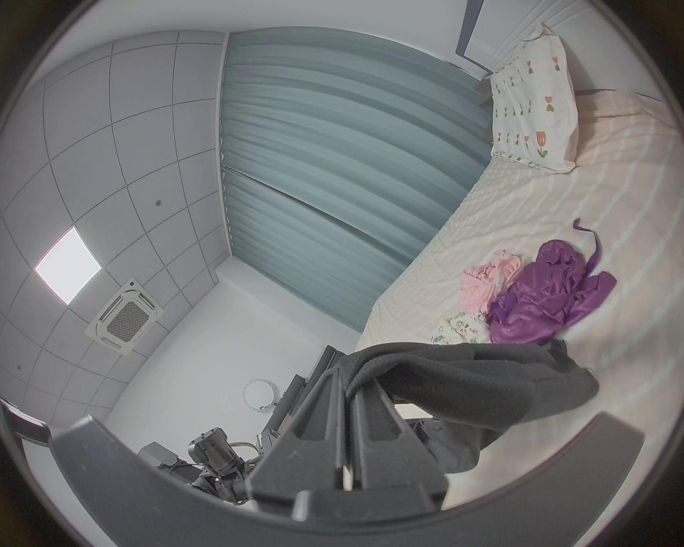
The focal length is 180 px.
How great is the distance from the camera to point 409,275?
1.330 m

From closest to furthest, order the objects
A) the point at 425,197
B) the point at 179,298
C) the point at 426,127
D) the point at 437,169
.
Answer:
the point at 426,127
the point at 437,169
the point at 425,197
the point at 179,298

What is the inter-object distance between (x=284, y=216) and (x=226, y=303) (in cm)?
209.3

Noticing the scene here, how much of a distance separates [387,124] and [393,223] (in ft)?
2.670

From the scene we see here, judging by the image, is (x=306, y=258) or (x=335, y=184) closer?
(x=335, y=184)

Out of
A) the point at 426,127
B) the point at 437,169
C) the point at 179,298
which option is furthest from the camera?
the point at 179,298

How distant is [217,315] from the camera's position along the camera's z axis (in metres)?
2.837

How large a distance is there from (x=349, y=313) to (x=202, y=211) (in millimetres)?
2627

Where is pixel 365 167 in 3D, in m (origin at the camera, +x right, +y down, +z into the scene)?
(0.195, -0.865, 1.368)

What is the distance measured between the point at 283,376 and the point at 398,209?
2.819 metres

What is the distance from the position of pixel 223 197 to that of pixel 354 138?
81.46 inches

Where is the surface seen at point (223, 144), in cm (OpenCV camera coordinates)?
(-142.1, -156.2, 170.0)

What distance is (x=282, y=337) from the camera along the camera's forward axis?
9.791ft

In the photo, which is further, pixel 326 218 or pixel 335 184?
pixel 326 218

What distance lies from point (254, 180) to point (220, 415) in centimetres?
326.0

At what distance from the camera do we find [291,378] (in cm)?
263.0

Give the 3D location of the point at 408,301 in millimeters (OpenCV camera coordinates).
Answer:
(401, 168, 1060)

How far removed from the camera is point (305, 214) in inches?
76.45

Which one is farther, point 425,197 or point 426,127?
point 425,197

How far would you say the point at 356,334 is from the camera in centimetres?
304.0

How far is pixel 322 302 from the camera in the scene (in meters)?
2.965

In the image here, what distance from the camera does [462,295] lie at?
0.475 m

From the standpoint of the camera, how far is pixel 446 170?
1133 millimetres
